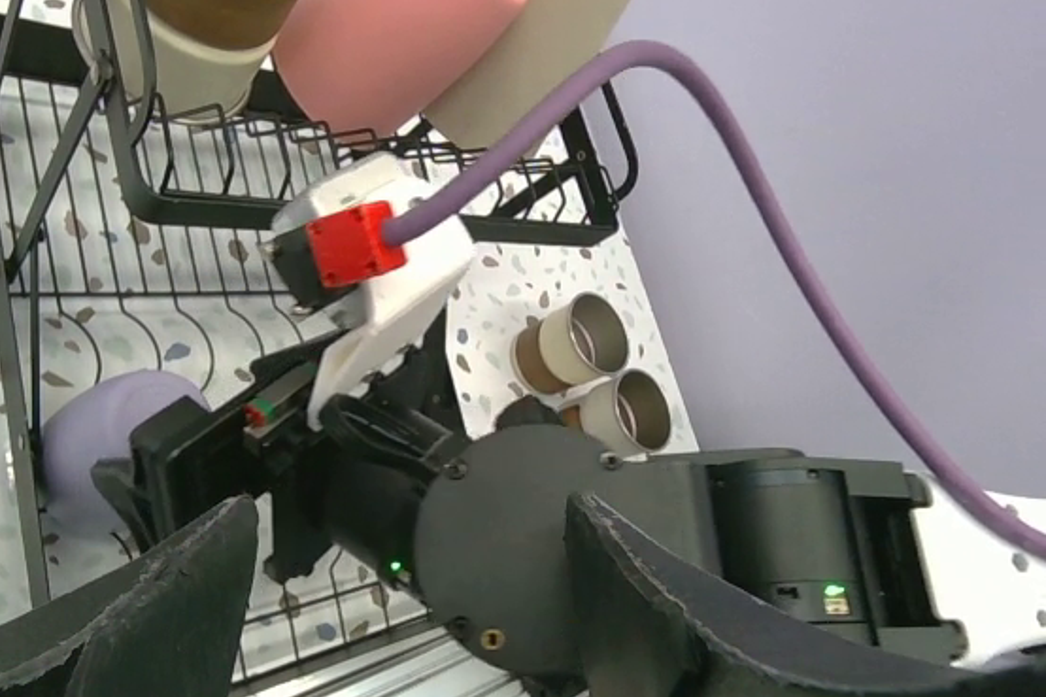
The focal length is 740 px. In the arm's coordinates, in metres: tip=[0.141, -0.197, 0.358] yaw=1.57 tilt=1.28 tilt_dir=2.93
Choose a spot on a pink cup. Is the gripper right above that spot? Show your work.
Pink cup: pixel (380, 36)
Where the gripper would land: (72, 615)
Offset right in the image ≈ 0.037 m
Offset up in the image ≈ 0.227 m
Image right, in the arm's axes = (cos(yaw), sin(yaw)) = (cos(1.57), sin(1.57)) = (0.001, 1.000)
Image up, in the arm's axes = (-sin(yaw), cos(yaw)) = (-1.000, 0.001)
Move = offset right * image right + offset up * image up = 0.037 * (0.001, 1.000) + 0.227 * (-1.000, 0.001) = (-0.227, 0.037) m
New position = tip + move = (0.141, -0.197) + (-0.227, 0.037) = (-0.086, -0.160) m
Length of the move = sqrt((-0.227)^2 + 0.037^2) = 0.230 m
Lined up (within 0.02 m)? 0.230 >= 0.02, so no
